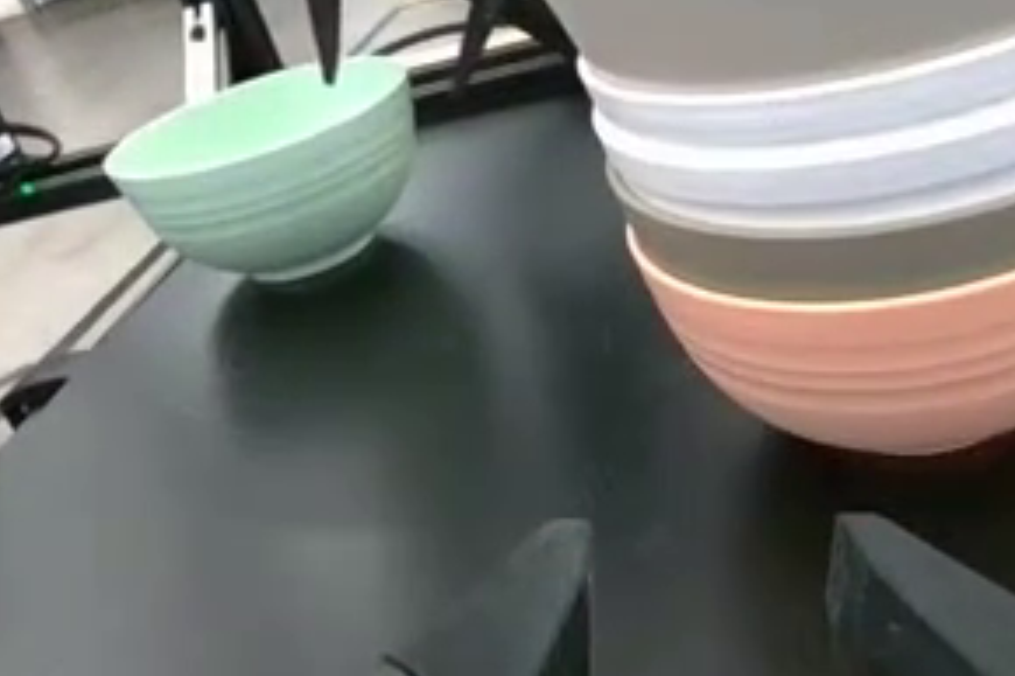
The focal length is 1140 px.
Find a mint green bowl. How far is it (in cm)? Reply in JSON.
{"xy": [278, 162], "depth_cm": 48.8}
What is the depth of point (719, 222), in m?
0.262
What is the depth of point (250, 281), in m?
0.584
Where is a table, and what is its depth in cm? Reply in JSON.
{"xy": [684, 558], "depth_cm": 31.6}
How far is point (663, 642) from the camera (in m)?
0.292
